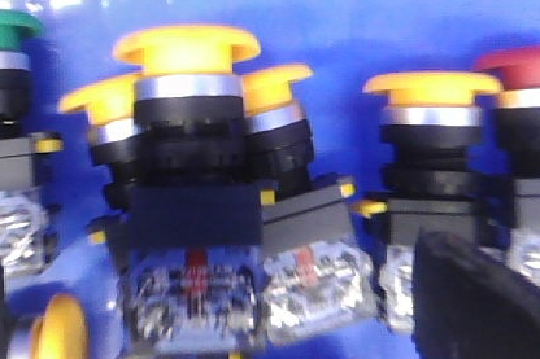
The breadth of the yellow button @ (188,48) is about 1.1 centimeters.
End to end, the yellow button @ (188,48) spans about 3.7 centimeters.
